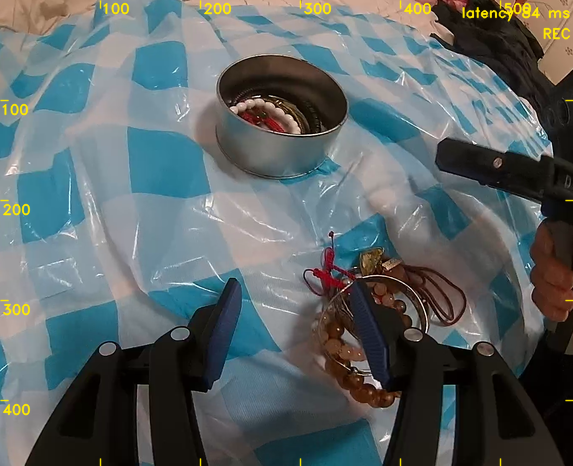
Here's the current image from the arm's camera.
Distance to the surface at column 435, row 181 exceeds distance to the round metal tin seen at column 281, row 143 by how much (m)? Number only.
0.070
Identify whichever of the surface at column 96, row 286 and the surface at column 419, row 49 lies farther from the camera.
surface at column 419, row 49
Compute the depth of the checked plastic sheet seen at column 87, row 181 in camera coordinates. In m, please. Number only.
0.127
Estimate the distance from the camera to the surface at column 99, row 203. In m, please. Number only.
0.125
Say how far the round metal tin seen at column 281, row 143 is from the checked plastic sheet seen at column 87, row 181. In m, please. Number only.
0.131
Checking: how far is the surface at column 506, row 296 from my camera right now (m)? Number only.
0.166
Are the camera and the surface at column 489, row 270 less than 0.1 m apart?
no
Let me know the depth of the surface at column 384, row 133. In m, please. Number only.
0.230
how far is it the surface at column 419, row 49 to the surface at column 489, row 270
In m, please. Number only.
0.478
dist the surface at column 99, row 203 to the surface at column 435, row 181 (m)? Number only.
0.285
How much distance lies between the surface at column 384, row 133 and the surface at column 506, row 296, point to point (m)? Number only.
0.200
